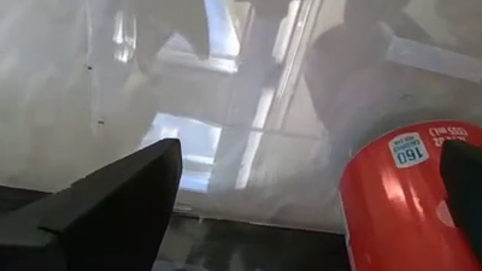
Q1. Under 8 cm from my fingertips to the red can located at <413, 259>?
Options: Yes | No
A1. Yes

